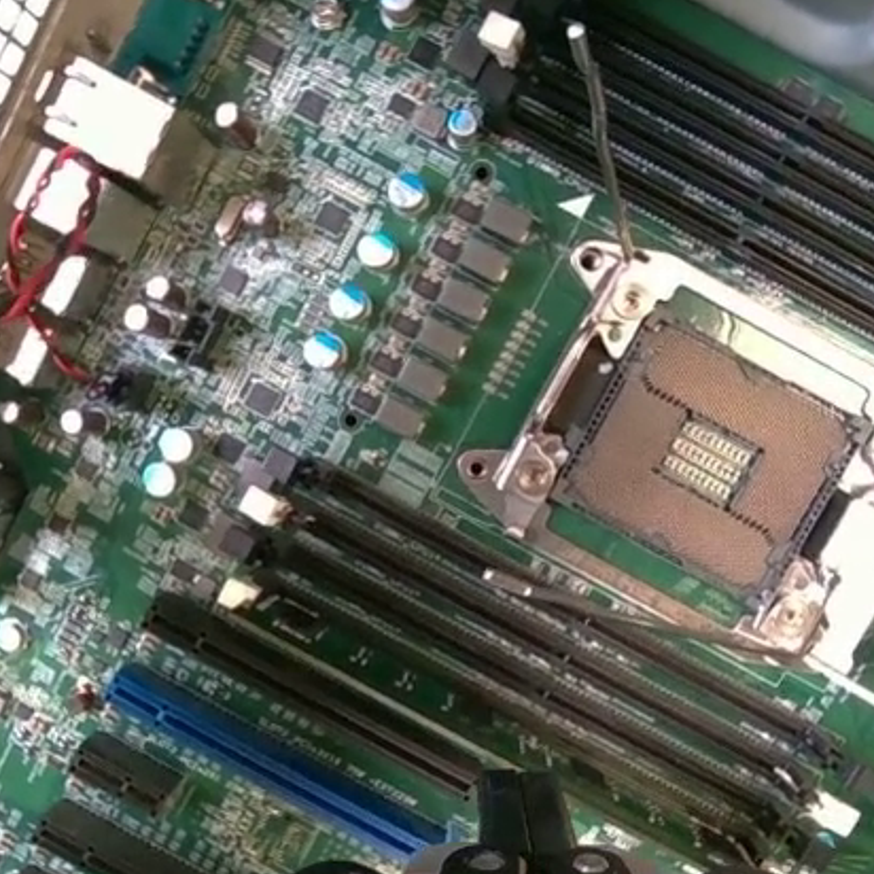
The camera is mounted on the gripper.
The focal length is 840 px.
The width of the bare metal CPU socket is fifty-nine millimetres.
The z-distance from the camera to the bare metal CPU socket is two hundred millimetres.
